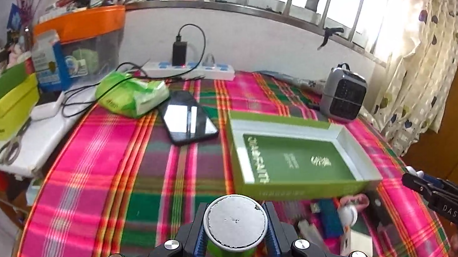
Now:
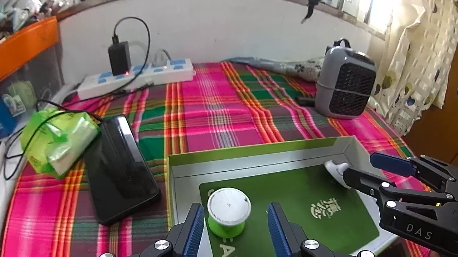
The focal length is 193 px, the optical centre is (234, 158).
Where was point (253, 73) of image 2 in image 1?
[276, 83]
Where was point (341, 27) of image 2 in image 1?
[349, 55]
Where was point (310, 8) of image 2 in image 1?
[326, 38]
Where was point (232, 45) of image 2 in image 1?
[263, 61]
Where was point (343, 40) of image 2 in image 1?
[344, 64]
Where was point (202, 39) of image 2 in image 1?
[241, 52]
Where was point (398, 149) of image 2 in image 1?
[383, 149]
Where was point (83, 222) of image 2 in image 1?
[156, 143]
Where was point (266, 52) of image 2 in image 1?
[288, 69]
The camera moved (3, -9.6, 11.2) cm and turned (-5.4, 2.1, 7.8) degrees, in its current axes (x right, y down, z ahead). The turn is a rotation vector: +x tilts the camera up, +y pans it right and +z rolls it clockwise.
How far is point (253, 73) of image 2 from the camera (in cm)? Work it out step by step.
Same point in image 1: (276, 83)
Lens distortion: too large to triangulate
Estimated depth: about 41.7 cm
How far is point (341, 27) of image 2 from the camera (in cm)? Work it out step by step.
Same point in image 1: (349, 55)
Lens distortion: too large to triangulate
Estimated depth: about 42.3 cm
